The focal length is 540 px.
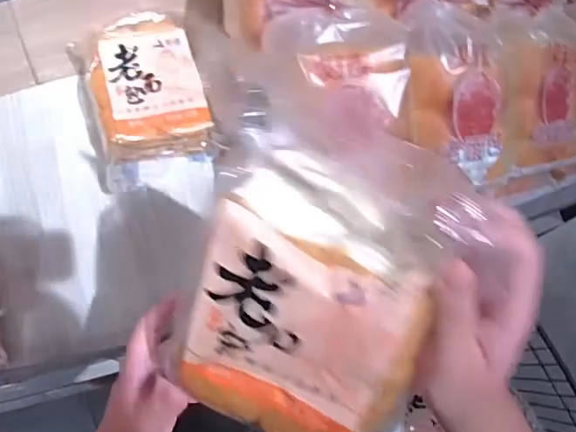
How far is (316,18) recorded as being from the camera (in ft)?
1.68

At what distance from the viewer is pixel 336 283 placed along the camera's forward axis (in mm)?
263

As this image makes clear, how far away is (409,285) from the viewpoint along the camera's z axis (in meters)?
0.26

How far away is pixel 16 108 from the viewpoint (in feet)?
2.35

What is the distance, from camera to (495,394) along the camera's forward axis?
289 mm

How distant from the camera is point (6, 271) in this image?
0.63 m

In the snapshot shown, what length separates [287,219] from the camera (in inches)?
11.81

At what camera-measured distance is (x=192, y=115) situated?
2.209 ft

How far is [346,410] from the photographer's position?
30.6 cm

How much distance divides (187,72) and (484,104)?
0.38 metres

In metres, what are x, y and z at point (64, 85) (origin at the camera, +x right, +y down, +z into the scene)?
(-0.328, -0.198, 0.735)

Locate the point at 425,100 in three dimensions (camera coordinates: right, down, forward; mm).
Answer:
(142, -118, 532)

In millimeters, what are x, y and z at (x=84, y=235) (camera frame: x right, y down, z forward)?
(-267, 25, 670)
